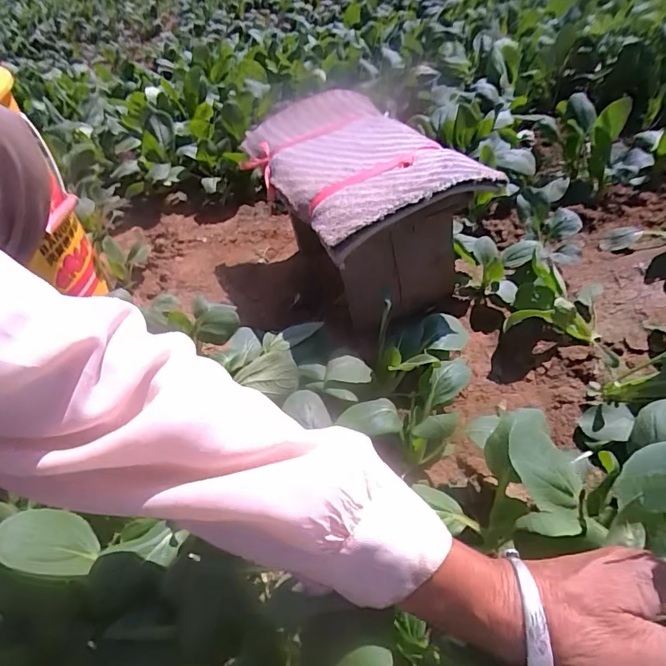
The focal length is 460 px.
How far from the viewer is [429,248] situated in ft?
1.746

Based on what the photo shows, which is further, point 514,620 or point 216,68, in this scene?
point 216,68

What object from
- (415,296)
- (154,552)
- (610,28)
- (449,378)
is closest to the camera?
(154,552)

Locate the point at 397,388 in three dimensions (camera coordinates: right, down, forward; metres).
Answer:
(0.072, 0.062, 0.510)

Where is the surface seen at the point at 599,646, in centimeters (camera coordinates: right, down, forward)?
(11.8, 13.9, 20.2)

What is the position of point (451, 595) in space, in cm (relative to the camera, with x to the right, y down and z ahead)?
(5.7, 12.7, 22.1)

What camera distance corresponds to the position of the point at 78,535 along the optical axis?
34.0 cm

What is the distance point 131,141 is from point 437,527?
100.6cm

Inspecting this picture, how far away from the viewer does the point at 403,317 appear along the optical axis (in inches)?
23.41

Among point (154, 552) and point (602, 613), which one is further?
point (154, 552)

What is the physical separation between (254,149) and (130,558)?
20.30 inches

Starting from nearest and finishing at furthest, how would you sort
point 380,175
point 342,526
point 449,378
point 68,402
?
point 68,402
point 342,526
point 449,378
point 380,175

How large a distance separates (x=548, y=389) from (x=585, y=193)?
0.409 metres

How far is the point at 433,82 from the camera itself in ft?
3.474

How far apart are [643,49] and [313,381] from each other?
1.123 m

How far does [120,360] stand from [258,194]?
28.32 inches

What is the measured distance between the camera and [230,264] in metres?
0.720

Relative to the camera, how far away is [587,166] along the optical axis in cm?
80.5

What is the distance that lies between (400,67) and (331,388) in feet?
2.995

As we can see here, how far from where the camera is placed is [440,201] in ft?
1.482

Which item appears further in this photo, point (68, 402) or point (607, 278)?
point (607, 278)

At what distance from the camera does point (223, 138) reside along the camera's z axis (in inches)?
33.90

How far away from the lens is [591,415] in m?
0.458
